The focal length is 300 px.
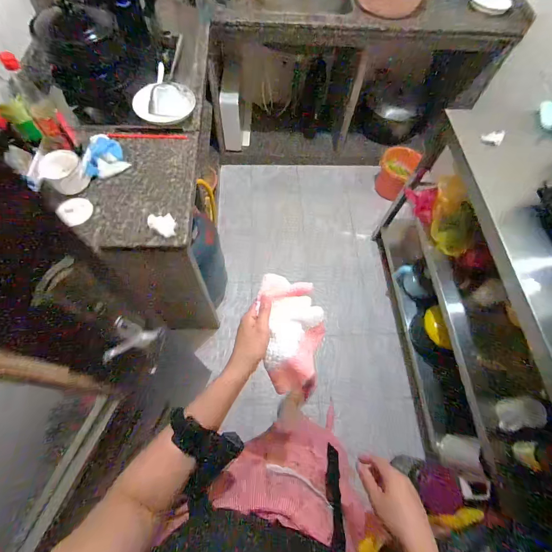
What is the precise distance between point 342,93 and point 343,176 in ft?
1.451

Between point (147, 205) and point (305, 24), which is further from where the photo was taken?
point (305, 24)

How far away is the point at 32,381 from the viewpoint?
385mm

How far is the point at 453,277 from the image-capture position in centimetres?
113.1

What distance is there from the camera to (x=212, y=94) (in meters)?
1.502

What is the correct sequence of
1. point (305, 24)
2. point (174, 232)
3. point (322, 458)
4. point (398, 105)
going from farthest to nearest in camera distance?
1. point (398, 105)
2. point (305, 24)
3. point (174, 232)
4. point (322, 458)

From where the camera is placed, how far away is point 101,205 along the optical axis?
0.777 m

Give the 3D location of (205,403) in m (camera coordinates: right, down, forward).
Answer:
(-0.097, 0.174, 0.406)

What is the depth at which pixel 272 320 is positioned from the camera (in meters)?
0.451

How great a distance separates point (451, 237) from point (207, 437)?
3.638ft

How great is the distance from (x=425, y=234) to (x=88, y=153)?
4.025 ft

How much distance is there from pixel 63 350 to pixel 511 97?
6.777 ft

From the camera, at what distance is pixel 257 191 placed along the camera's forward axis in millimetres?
1930

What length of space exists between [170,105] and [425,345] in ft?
4.316

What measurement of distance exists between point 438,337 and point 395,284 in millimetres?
365

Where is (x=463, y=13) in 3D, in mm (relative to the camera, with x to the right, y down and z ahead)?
(944, -1322, 1497)

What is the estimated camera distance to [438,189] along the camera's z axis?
1.148 metres

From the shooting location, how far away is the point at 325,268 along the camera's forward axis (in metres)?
1.792

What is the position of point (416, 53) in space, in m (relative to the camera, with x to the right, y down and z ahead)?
(0.745, -1.179, 1.576)

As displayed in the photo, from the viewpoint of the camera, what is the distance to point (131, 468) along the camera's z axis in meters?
0.358

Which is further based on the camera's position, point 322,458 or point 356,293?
point 356,293

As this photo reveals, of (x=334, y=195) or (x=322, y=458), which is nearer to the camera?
(x=322, y=458)

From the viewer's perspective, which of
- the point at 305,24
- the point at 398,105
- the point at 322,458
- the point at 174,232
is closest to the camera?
the point at 322,458
